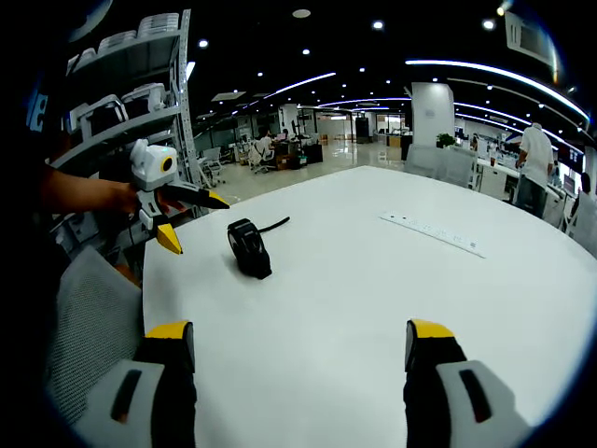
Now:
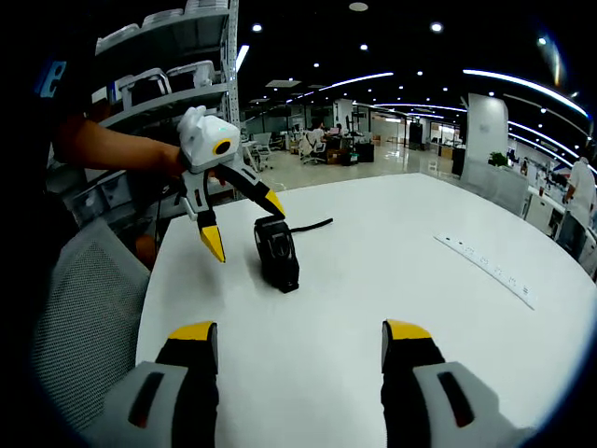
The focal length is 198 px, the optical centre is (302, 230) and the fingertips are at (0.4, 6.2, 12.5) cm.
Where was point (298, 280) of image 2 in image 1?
[271, 267]
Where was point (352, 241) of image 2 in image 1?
[308, 232]
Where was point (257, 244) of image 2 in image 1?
[232, 244]
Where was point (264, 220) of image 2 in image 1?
[235, 224]
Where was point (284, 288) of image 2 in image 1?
[260, 275]
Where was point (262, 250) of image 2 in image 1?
[236, 248]
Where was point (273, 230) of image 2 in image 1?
[244, 229]
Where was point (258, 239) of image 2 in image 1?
[233, 239]
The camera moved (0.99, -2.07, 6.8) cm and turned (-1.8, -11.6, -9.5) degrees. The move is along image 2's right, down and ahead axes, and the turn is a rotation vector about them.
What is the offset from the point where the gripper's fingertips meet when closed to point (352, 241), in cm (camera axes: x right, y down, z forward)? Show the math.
Match in image 1: (308, 232)
Lens distortion: small
Without the rotation = (308, 232) rotated by (1.8, 11.6, 9.5) degrees = (349, 230)
Shift in y = 230 - 241 = -11 px
Pixels from centre = 230 - 230 = 0 px
Depth = (focal length * move down - pixels from centre * move ahead) / shift = (198 * (-2.07) - 0 * 6.8) / (-11) = (-409.86 - 0) / (-11) = -409.86 / (-11) = 37.3 cm
Right of the camera ~ 9.6 cm
Down from the camera ~ 2.0 cm
From the fingertips = (right, down, depth) - fingertips = (9.6, 2.0, 37.3) - (0.4, 6.2, 12.5) = (9.2, -4.2, 24.8) cm
Between the fingers? no
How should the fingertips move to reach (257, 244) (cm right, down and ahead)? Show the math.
Match in image 1: (232, 244)
Lens distortion: too large to triangulate
Depth ~ 30.0 cm
Right of the camera = (x - centre x) * depth / focal length = (257 - 302) * 30.0 / 198 = -6.8 cm
Down from the camera = (y - centre y) * depth / focal length = (244 - 230) * 30.0 / 198 = 2.1 cm
From the fingertips = (right, down, depth) - fingertips = (-6.8, 2.1, 30.0) - (0.4, 6.2, 12.5) = (-7.2, -4.1, 17.5) cm
Between the fingers? no
